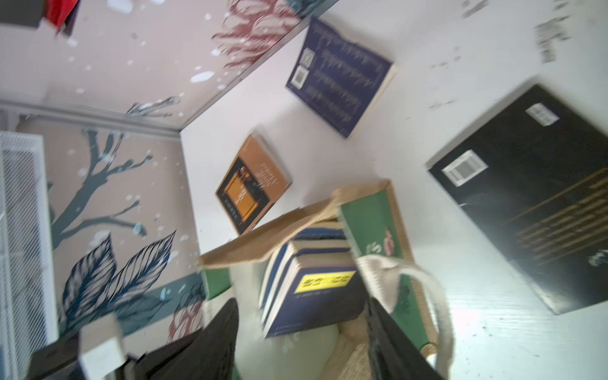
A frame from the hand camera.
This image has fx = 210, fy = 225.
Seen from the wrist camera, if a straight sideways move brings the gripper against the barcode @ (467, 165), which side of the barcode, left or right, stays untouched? right
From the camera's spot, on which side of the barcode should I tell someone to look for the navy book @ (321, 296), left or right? left
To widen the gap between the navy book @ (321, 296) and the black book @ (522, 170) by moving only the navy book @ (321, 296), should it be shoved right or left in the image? left
